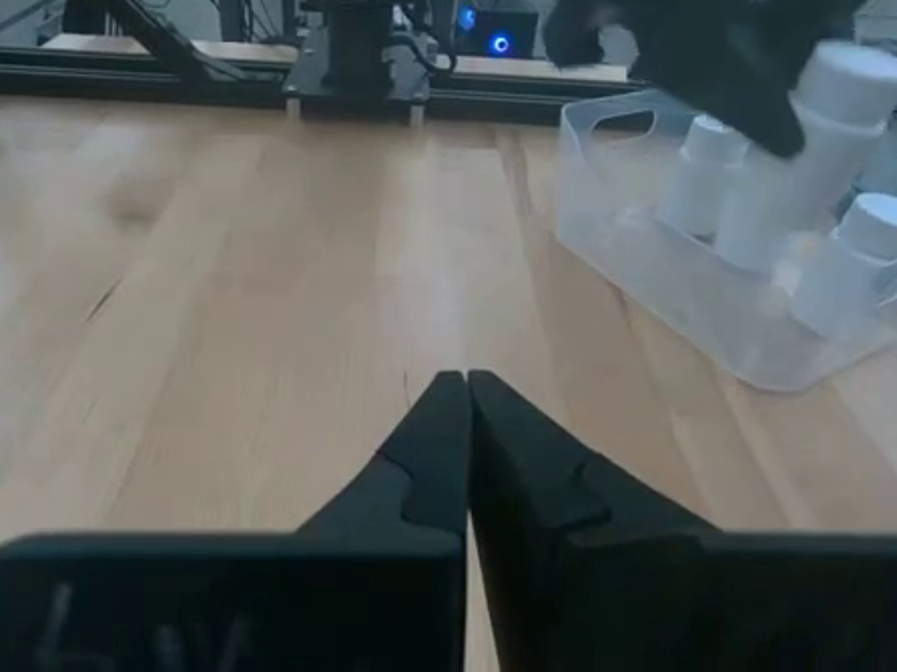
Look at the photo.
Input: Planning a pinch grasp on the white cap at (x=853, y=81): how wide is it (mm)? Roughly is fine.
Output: 39 mm
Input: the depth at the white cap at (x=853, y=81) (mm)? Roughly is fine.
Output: 267 mm
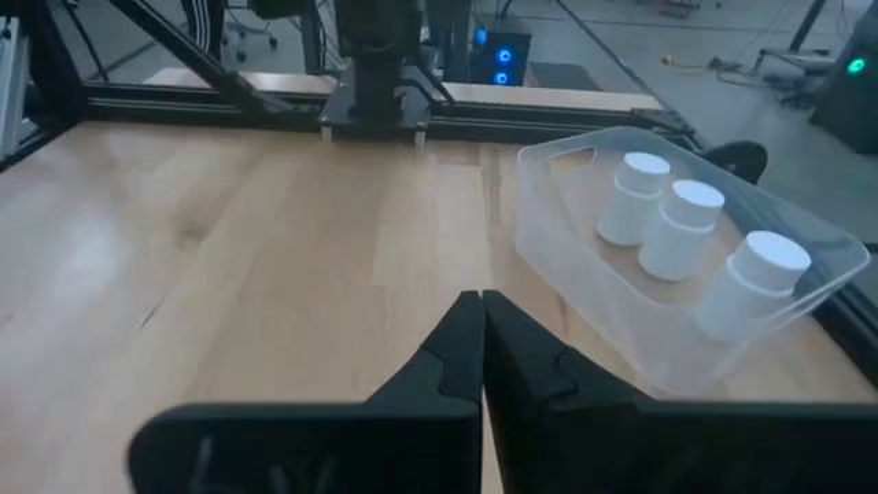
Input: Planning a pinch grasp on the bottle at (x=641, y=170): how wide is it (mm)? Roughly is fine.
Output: 33 mm
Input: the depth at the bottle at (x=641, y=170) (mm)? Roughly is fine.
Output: 342 mm
